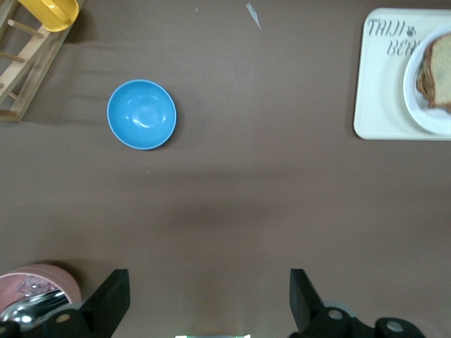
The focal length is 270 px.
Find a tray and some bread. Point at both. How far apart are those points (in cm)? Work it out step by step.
Tray: pixel (380, 92), depth ≈ 59.1 cm
Bread: pixel (440, 70), depth ≈ 53.4 cm
Offset in the image plane ≈ 9.0 cm
Depth offset = 59.1 - 53.4 = 5.7 cm
Straight-line distance = sqrt(offset in the image plane^2 + depth offset^2) = sqrt(9.0^2 + 5.7^2) = 10.7 cm
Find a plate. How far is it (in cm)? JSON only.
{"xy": [416, 98], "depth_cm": 59.7}
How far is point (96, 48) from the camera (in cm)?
55.0
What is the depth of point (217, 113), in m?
0.587
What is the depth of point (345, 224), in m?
0.654
